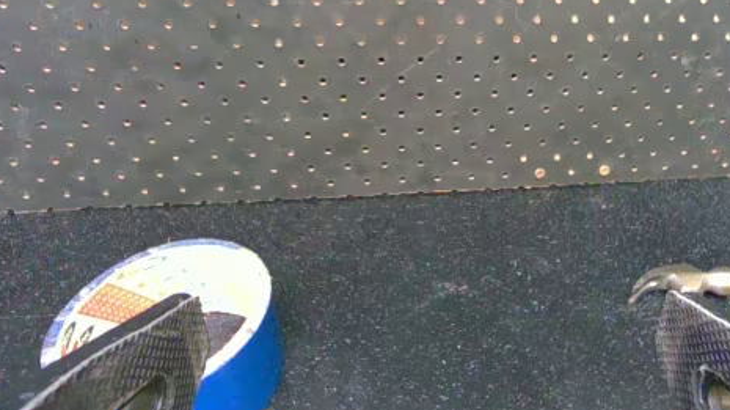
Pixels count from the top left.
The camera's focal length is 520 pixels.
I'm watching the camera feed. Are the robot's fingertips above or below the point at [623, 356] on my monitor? above
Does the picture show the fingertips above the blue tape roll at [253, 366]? yes
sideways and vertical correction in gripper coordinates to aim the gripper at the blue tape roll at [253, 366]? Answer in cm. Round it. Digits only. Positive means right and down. (-8, 12)
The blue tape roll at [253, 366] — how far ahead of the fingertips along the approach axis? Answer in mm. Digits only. 76
